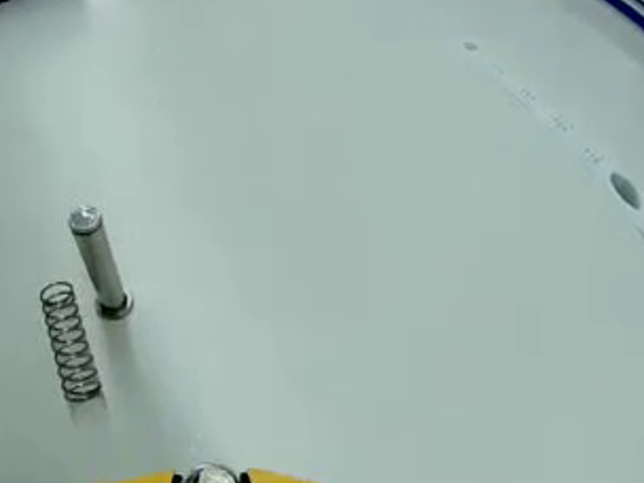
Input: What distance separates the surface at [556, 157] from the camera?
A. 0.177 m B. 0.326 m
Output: B
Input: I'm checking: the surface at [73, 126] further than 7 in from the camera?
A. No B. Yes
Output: B
